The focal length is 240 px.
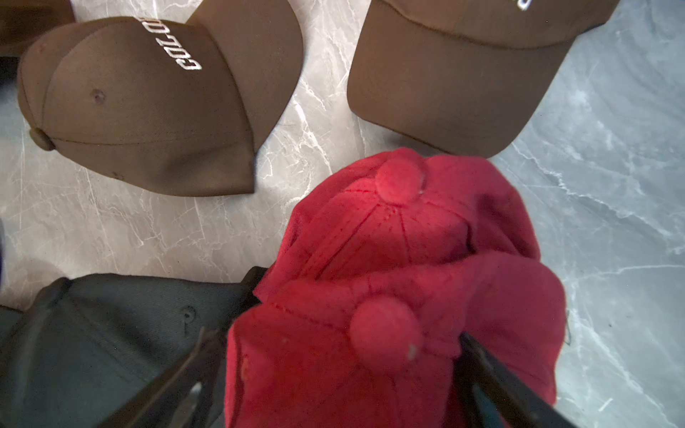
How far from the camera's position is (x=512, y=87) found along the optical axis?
0.18m

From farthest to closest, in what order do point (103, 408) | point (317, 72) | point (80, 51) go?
point (317, 72), point (80, 51), point (103, 408)

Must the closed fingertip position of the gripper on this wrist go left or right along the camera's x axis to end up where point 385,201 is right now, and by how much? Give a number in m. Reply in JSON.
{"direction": "right", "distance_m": 0.017}

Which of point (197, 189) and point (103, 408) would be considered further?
point (197, 189)

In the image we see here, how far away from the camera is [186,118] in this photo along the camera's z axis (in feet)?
0.61

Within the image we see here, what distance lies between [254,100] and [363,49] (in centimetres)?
11.0

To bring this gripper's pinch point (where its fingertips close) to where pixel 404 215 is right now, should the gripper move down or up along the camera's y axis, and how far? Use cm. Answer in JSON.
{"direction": "up", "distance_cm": 4.9}

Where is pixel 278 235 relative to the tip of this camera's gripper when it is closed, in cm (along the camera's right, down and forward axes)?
(-5.2, -2.8, 12.3)

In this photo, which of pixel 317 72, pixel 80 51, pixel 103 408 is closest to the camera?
pixel 103 408

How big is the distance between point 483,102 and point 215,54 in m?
0.22

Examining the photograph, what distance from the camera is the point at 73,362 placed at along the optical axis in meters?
0.12

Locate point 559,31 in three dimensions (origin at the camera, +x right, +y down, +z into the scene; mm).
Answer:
(165, -122, 176)

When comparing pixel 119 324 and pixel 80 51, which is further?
pixel 80 51

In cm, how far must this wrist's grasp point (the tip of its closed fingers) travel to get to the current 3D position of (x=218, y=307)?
8.0

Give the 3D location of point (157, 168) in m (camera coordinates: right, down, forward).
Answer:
(-0.136, -0.029, 0.185)

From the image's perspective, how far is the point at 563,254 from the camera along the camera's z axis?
17.7cm

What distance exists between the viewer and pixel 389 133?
0.704 feet

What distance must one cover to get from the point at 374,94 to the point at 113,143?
0.648 ft

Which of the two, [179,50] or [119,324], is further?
[179,50]

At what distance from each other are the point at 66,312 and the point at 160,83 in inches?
5.74

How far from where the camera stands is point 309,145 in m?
0.23

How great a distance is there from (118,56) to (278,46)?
0.12 m

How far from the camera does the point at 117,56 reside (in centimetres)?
16.4

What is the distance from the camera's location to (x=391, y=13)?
0.680 feet

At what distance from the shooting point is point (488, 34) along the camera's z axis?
0.555 ft

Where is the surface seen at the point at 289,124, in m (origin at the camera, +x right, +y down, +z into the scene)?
(-0.044, -0.077, 0.233)
